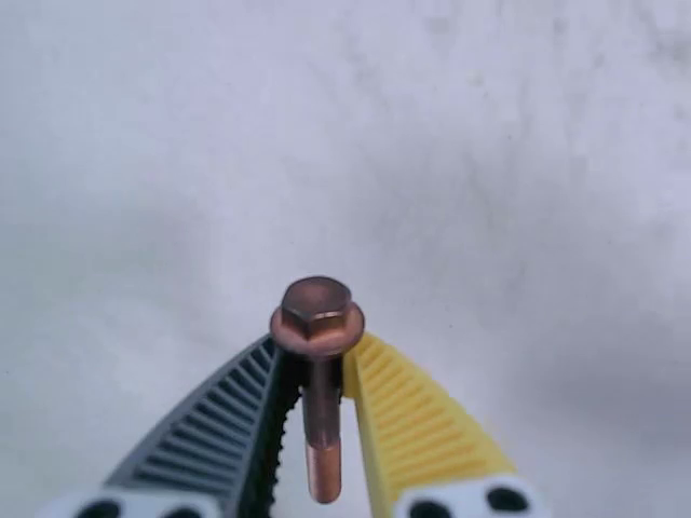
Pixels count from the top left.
The 3D distance between the bolt @ (315, 356) and point (476, 448) comes to 4 cm.
How much farther point (540, 26) is than the bolt @ (315, 356) from the camera: 5 cm.
From the lens, point (425, 488) is about 8 cm away.
